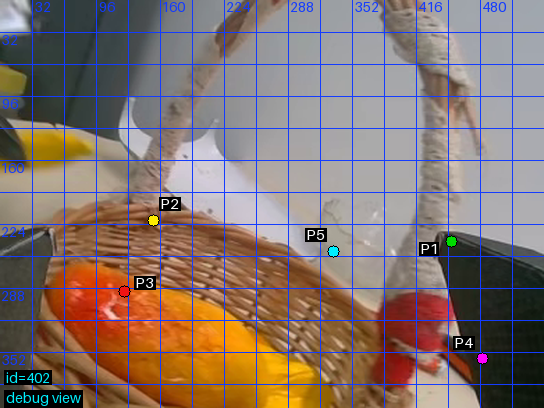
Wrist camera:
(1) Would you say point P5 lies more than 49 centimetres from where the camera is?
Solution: yep
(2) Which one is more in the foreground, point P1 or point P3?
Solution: point P1
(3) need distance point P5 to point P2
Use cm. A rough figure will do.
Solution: approximately 37 centimetres
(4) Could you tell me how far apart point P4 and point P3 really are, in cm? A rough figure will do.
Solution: approximately 19 centimetres
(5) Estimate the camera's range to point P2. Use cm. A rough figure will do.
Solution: approximately 32 centimetres
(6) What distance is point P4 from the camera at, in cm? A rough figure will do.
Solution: approximately 9 centimetres
